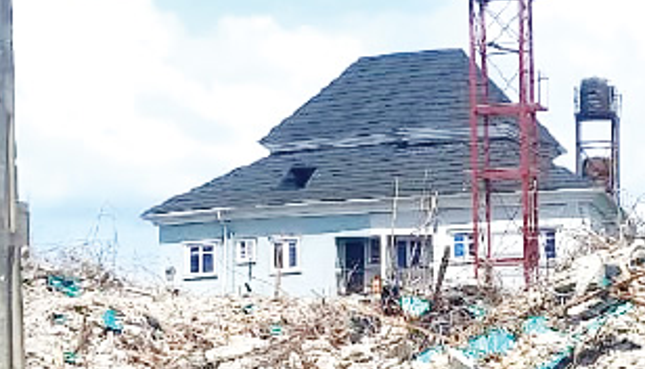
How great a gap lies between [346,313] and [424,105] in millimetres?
15609

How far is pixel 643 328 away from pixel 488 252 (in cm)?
1190

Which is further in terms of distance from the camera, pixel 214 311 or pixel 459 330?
pixel 214 311

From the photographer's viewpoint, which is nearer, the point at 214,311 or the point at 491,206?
the point at 214,311

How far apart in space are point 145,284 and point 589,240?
796 cm

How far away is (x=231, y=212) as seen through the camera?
103 ft

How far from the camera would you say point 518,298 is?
16.4 metres

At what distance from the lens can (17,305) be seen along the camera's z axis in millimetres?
10927

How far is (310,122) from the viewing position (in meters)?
33.9

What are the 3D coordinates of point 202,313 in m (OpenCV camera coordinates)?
(-1.83, 1.96, 20.93)

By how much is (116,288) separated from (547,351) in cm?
1013

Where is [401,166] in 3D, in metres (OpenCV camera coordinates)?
(1.75, -0.39, 30.51)

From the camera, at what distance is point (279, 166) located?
107ft

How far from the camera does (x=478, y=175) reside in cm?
2716

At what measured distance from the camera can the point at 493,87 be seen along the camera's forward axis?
104 ft

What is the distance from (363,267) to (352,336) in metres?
13.0

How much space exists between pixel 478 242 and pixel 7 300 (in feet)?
53.8

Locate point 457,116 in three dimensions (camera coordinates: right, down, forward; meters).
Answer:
(3.11, -1.56, 31.58)

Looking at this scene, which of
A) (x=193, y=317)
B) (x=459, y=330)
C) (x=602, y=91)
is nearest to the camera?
(x=459, y=330)

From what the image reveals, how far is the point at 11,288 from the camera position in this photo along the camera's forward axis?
35.6ft

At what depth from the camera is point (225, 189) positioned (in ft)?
106

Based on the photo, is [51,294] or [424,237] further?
[424,237]

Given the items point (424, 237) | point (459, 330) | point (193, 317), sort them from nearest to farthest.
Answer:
point (459, 330) < point (193, 317) < point (424, 237)
